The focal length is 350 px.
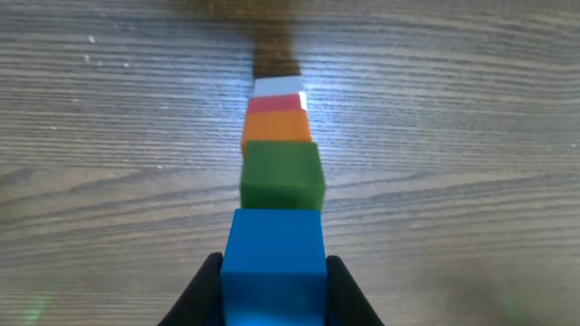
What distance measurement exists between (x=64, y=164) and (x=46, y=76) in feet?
0.19

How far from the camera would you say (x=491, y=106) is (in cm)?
20.8

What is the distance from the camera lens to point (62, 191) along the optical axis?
224 millimetres

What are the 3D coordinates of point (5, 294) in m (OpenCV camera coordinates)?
(-0.230, 0.106, 0.272)

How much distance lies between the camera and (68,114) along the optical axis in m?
0.20

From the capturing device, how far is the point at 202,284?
0.241ft

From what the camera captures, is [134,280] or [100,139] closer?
[100,139]

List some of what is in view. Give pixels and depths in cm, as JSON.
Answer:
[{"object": "orange cube", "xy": [278, 127], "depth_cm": 13.4}, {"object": "blue cube", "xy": [275, 291], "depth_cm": 7.9}, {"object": "green cube", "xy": [281, 176], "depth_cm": 10.7}, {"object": "white cube", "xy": [279, 86], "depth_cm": 18.1}]

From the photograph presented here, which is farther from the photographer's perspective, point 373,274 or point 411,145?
point 373,274

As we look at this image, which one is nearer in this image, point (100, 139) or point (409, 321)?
point (100, 139)

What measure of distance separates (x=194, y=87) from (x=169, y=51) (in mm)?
22

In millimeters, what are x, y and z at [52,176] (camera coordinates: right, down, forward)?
(-152, 9, 218)

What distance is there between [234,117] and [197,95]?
0.02 metres

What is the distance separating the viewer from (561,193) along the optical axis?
0.24m

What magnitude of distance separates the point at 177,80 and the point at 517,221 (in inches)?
9.92

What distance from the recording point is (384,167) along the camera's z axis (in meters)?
0.23

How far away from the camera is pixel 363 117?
0.682ft

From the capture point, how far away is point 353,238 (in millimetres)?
257
